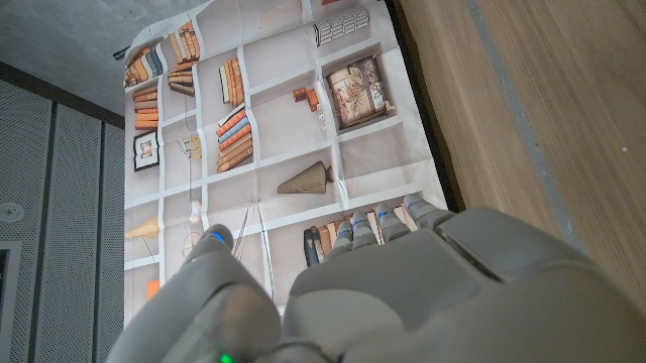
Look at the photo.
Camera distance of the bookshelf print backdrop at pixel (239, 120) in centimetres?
59.3 cm
